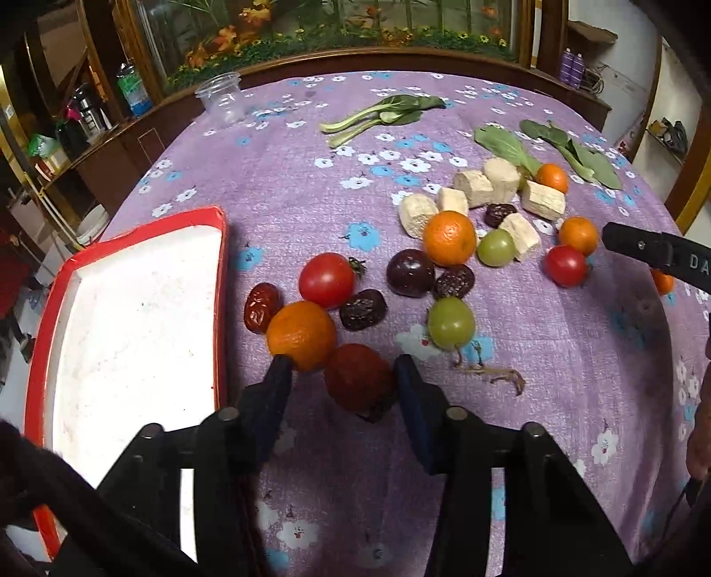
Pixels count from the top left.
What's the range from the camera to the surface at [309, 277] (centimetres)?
It's roughly 14.8 cm from the lens.
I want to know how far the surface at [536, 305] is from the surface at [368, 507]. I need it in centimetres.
approx 15.7 cm
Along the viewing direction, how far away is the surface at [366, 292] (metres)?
0.150 m.
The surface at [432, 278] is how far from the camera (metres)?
Roughly 0.149 m.
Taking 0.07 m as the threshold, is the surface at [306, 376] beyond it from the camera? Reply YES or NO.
YES
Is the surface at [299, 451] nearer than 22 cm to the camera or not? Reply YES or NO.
YES
